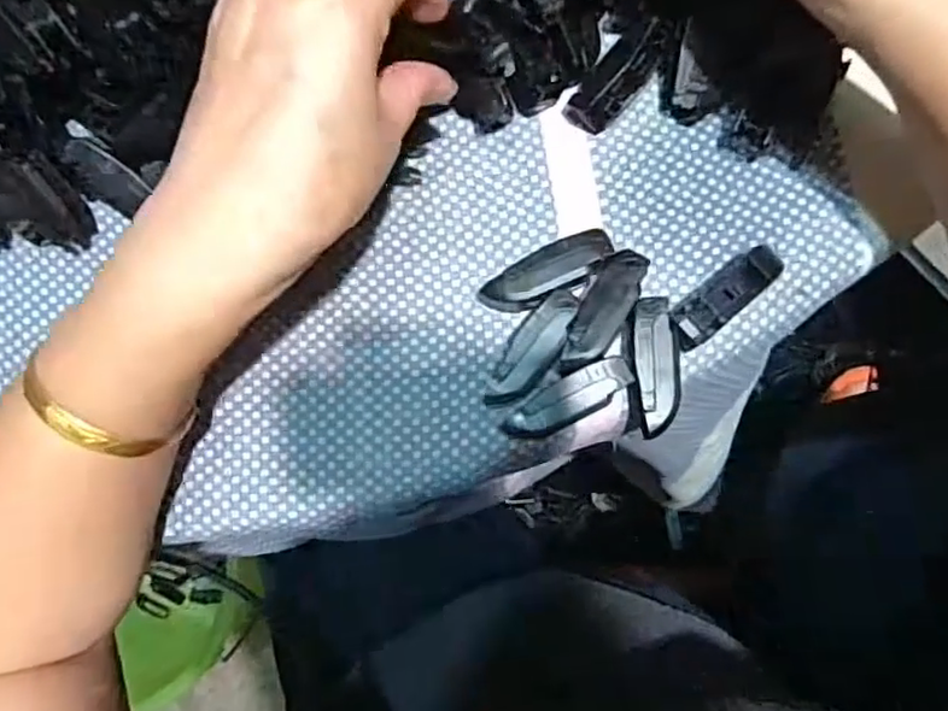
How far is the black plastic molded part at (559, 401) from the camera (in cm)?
29.7
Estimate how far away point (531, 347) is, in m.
0.298
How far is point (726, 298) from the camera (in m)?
0.294
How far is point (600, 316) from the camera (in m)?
0.295
